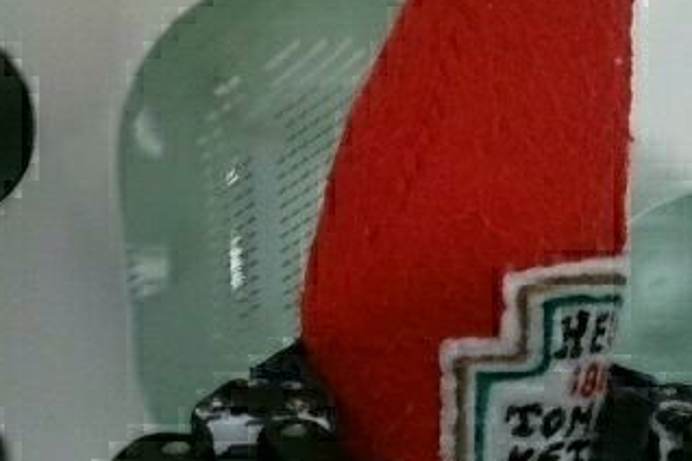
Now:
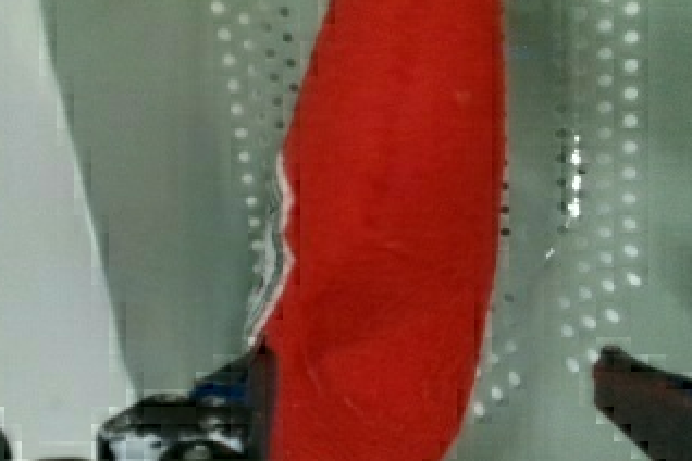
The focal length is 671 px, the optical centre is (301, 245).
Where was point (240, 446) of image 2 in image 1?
on the gripper
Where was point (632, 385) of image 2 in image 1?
on the gripper
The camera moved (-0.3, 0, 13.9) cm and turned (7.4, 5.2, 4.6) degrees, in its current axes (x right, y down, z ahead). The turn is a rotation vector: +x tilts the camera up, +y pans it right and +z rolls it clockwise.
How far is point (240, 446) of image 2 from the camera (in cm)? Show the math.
Same point in image 1: it moves with the camera, so can't triangulate
Estimated depth ≈ 11.0 cm
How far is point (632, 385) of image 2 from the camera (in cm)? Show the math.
Same point in image 1: it moves with the camera, so can't triangulate
Estimated depth ≈ 15.1 cm
